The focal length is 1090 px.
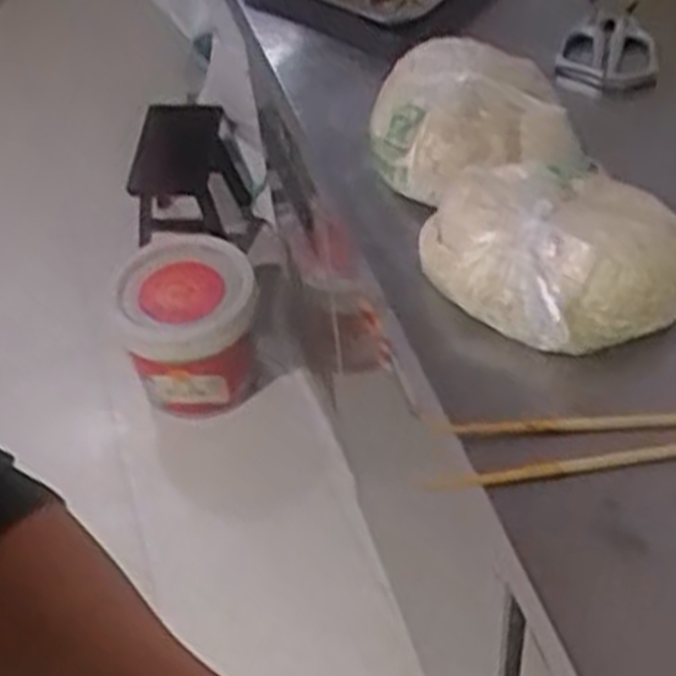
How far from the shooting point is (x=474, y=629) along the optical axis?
1.209 metres

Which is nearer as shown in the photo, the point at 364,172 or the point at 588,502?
the point at 588,502

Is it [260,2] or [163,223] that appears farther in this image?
[163,223]

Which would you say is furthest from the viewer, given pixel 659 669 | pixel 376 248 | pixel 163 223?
pixel 163 223

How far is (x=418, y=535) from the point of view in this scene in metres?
1.272

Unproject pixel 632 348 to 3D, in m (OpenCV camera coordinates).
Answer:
(0.202, 0.007, 0.745)

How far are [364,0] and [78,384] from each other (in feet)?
3.716

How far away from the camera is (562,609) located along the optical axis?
2.097ft

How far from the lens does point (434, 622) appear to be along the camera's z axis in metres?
1.250

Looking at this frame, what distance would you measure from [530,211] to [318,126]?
0.262 metres

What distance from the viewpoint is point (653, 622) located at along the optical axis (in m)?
0.631

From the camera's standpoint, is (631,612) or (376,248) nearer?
(631,612)

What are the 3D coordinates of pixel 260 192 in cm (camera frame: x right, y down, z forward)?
(-12.9, -24.1, 182.9)

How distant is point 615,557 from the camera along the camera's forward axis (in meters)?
0.657

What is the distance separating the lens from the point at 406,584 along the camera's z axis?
4.210 feet

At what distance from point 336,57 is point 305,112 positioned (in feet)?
0.197

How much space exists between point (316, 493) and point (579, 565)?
1042 mm

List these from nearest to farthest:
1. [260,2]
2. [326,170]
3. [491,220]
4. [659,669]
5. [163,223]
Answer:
[659,669]
[491,220]
[326,170]
[260,2]
[163,223]

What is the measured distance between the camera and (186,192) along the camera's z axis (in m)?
1.840

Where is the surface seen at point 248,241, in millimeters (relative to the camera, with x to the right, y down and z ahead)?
(-152, -164, 1867)

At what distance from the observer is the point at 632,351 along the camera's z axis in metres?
0.747

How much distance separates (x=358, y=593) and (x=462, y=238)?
0.937 m

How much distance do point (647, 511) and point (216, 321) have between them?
101.9 cm
